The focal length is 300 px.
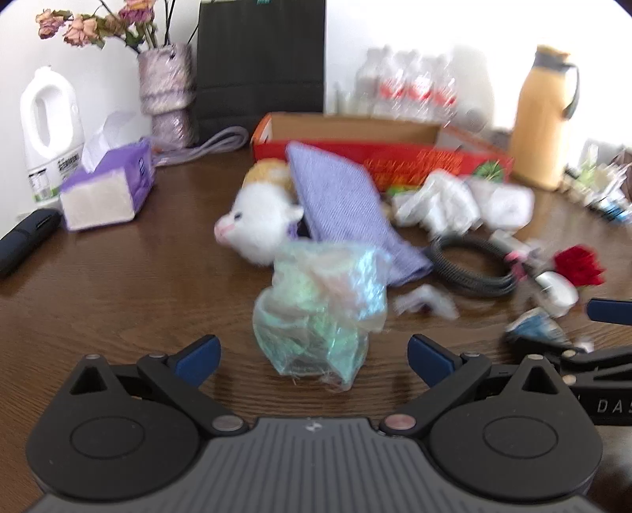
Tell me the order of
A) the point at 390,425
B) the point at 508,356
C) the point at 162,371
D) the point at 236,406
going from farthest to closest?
the point at 508,356, the point at 236,406, the point at 162,371, the point at 390,425

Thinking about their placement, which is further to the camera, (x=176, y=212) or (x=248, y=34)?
(x=248, y=34)

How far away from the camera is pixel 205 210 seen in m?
0.30

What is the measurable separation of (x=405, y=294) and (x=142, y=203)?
1.015 feet

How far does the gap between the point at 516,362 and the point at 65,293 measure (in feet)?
1.15

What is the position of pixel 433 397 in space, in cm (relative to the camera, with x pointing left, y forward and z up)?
(-3.2, 6.8, -3.6)

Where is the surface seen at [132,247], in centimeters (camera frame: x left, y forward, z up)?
(17.6, 24.6, 1.6)

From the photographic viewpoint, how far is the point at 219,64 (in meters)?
0.44

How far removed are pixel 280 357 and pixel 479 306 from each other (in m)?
0.15

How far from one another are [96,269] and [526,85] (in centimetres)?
74.7

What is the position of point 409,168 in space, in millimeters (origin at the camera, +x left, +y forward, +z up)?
(-103, 301, 105)

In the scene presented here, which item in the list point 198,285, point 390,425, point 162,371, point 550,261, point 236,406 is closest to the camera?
point 390,425

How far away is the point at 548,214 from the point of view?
0.34 metres

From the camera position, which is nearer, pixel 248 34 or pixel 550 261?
pixel 550 261

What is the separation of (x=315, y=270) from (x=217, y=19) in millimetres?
560

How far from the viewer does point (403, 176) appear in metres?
0.31

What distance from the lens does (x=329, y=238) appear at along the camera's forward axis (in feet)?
0.66

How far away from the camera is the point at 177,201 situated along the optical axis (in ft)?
1.07

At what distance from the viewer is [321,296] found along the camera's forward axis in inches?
4.74

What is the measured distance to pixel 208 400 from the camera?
0.220ft

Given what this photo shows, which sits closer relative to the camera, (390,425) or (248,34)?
(390,425)

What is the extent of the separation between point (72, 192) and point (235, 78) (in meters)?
0.37

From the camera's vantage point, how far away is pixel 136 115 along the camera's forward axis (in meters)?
0.57
